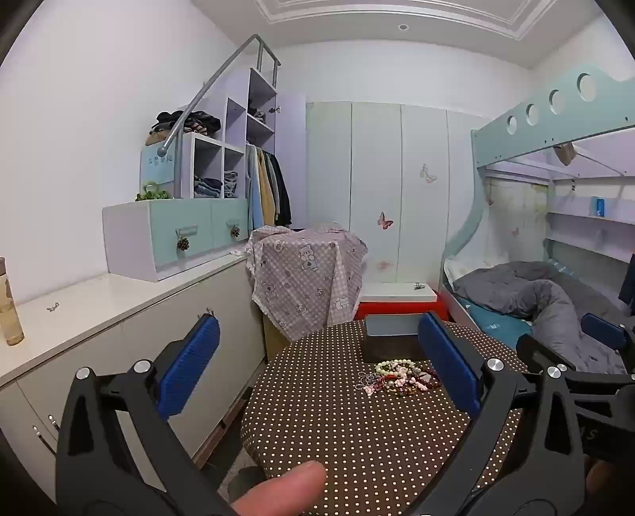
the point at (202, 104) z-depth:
1.07 metres
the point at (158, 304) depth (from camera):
0.61 metres
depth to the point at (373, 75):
1.63 metres
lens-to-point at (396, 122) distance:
1.67 metres
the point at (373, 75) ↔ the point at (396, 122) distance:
0.47 metres
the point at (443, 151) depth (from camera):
1.64 metres
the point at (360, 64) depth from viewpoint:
1.63 metres
